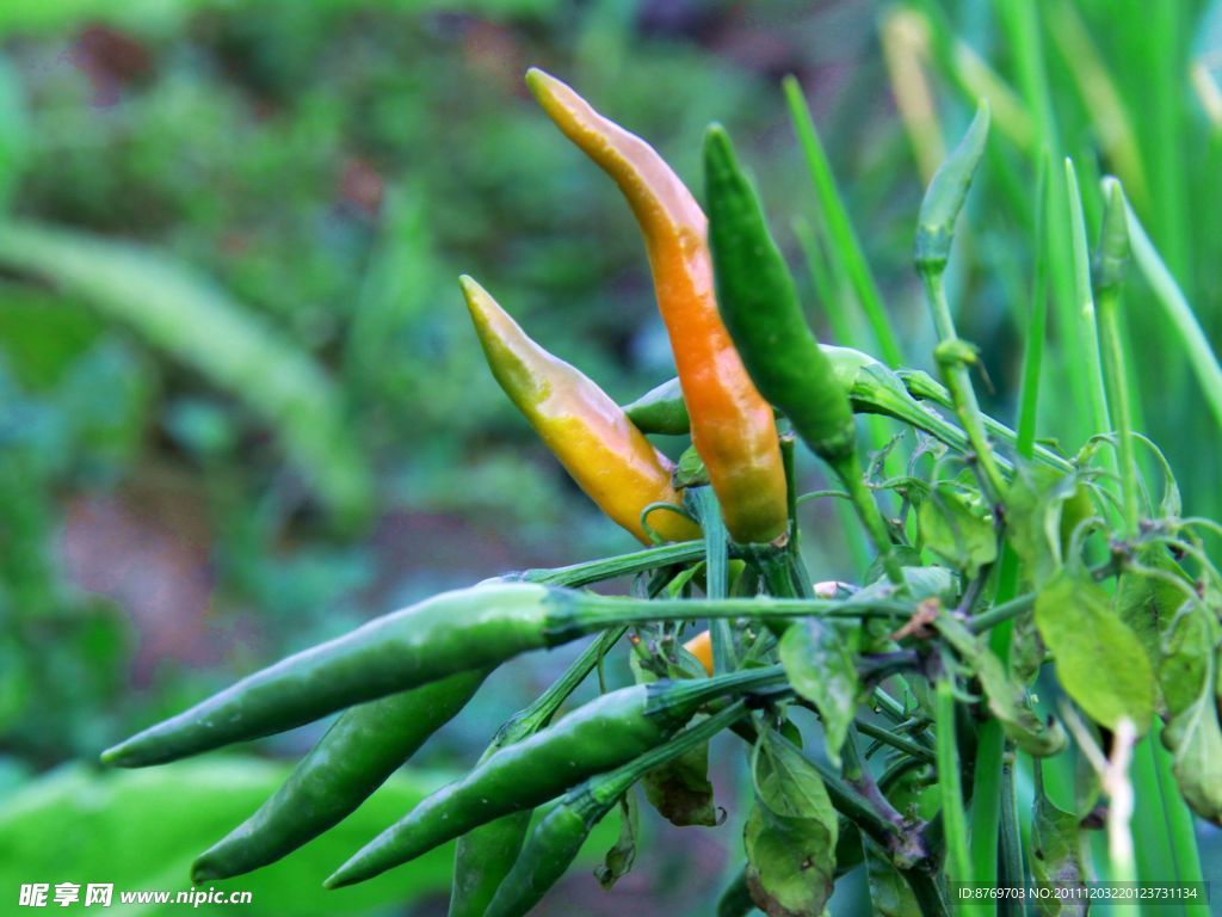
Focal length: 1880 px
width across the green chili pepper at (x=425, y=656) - 0.8 centimetres
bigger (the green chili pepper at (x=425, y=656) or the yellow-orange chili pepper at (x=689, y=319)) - The green chili pepper
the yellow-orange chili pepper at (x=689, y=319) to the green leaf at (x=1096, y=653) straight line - 6.9 centimetres
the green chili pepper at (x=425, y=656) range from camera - 20.9 centimetres
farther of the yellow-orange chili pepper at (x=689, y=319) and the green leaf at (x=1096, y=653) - The yellow-orange chili pepper
